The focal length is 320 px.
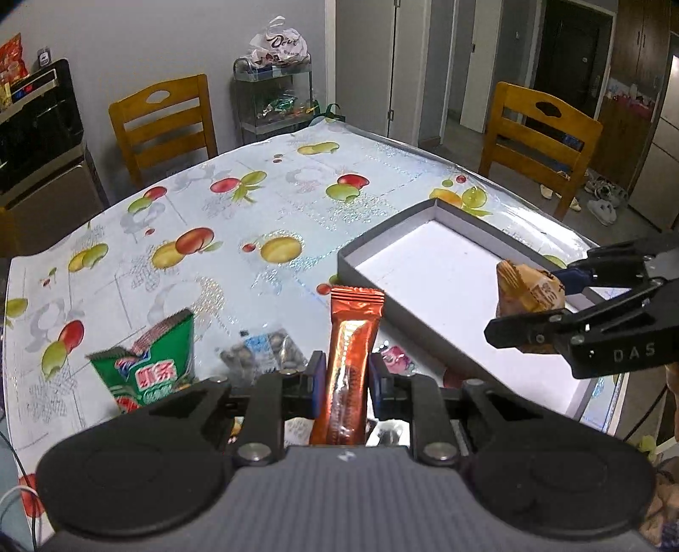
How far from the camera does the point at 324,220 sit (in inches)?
17.66

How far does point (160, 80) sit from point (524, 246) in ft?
4.734

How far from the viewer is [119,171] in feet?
3.571

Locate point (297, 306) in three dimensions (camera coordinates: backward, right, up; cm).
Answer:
(-34.0, -5.2, -2.4)

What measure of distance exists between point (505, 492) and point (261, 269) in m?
0.364

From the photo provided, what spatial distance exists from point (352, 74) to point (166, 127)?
76.58 inches

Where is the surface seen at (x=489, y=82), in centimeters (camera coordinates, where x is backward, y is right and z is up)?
(-254.0, 150.1, 210.3)

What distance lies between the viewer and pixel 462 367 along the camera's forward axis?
268mm

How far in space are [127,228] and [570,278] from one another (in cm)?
60.4

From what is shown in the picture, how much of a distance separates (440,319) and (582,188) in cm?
302.7

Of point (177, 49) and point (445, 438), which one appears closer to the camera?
point (445, 438)

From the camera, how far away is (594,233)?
5.799ft

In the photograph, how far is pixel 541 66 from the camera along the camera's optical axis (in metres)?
2.551

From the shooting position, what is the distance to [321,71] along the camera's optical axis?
1482 mm

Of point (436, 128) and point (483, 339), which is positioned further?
point (436, 128)

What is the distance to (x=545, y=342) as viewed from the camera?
0.137 meters

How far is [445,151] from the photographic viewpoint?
8.188 ft

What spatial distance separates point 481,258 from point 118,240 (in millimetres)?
562

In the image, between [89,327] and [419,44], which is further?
[419,44]

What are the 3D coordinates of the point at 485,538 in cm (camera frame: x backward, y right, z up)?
(-3.4, 2.2, -4.0)

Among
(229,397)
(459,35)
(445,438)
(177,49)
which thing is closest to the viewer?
(445,438)

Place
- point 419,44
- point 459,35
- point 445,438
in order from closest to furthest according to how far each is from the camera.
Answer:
point 445,438
point 419,44
point 459,35

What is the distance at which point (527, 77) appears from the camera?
106.99 inches
